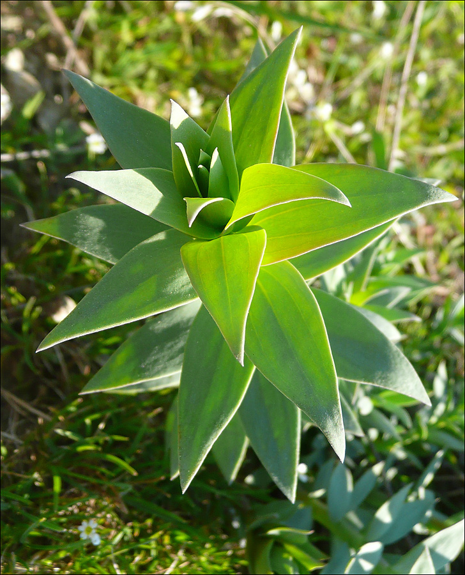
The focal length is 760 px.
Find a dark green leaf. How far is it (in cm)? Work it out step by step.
Location: (295, 348)
Endpoints: (262, 268), (341, 457)
Size in the image = √((341 − 262)² + (457 − 268)²) = 205 px
Physical size ≈ 4.7 cm
Depth = focal length × physical size / size in the image = 760 × 4.7 / 205 = 17.4 cm
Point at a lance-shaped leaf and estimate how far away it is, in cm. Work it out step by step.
Location: (338, 219)
Endpoints: (267, 232), (451, 194)
Size in the image = √((451 − 267)² + (232 − 194)²) = 188 px
Physical size ≈ 4.3 cm
Depth = focal length × physical size / size in the image = 760 × 4.3 / 188 = 17.4 cm
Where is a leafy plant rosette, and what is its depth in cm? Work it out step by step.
Location: (232, 273)
Endpoints: (175, 103), (293, 499)
Size in the image = √((293 − 175)² + (499 − 103)²) = 413 px
Physical size ≈ 9.7 cm
Depth = focal length × physical size / size in the image = 760 × 9.7 / 413 = 17.8 cm
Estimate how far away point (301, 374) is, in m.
0.17
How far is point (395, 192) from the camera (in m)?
0.17
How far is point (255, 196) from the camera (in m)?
0.17
